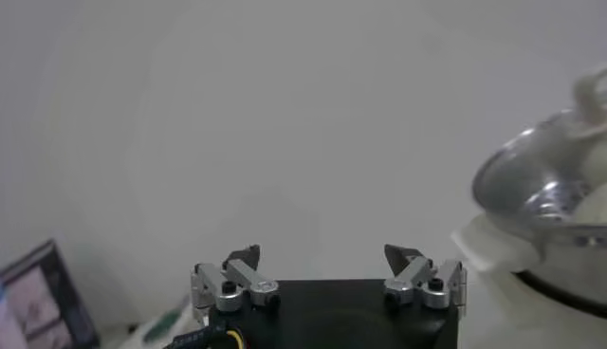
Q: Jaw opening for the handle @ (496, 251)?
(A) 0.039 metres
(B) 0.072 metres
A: A
